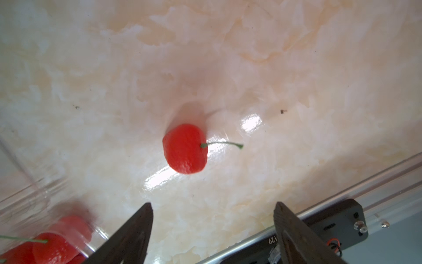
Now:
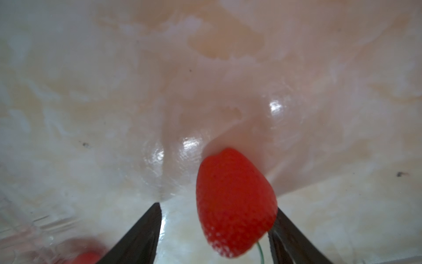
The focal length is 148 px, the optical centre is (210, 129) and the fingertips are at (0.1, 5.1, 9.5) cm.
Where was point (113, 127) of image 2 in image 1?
[96, 92]
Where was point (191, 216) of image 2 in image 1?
[155, 164]
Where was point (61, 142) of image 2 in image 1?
[60, 107]
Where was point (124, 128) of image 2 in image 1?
[102, 92]
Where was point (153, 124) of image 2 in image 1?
[121, 88]
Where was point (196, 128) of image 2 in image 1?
[147, 89]
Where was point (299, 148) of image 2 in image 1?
[213, 97]
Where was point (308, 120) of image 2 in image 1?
[212, 78]
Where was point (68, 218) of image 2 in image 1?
[59, 179]
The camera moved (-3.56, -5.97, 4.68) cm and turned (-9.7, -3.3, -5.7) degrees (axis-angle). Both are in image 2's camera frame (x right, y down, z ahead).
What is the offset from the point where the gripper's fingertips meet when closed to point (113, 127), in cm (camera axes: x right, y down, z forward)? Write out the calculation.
In image 1: (96, 92)
Lens distortion: small
Corrected for the turn = (96, 92) rotated by (9.7, 3.3, 5.7) degrees = (108, 55)
Parallax in y = 55 - 127 = -72 px
Pixels from centre = 55 - 129 = -74 px
Depth = (focal length * move down - pixels from centre * move ahead) / parallax = (148 * (-5.97) - (-74) * 4.68) / (-72) = (-883.56 - (-346.32)) / (-72) = -537.24 / (-72) = 7.5 cm
Right of the camera = (x - centre x) * depth / focal length = (113 - 210) * 7.5 / 148 = -4.9 cm
Down from the camera = (y - centre y) * depth / focal length = (127 - 129) * 7.5 / 148 = -0.1 cm
Offset = (right, down, depth) - fingertips = (-4.9, -0.1, 7.5) - (0.1, 5.1, 9.5) = (-5.0, -5.2, -2.0) cm
Between the fingers? no
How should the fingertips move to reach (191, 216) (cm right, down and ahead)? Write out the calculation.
In image 1: (155, 164)
Lens distortion: small
Corrected for the turn = (155, 164) rotated by (9.7, 3.3, 5.7) degrees = (164, 133)
Parallax in y = 133 - 216 = -83 px
Pixels from centre = 133 - 129 = 4 px
Depth = (focal length * move down - pixels from centre * move ahead) / parallax = (148 * (-5.97) - 4 * 4.68) / (-83) = (-883.56 - 18.72) / (-83) = -902.28 / (-83) = 10.9 cm
Right of the camera ~ -1.4 cm
Down from the camera ~ 6.0 cm
Offset = (right, down, depth) - fingertips = (-1.4, 6.0, 10.9) - (0.1, 5.1, 9.5) = (-1.5, 0.9, 1.4) cm
Between the fingers? maybe
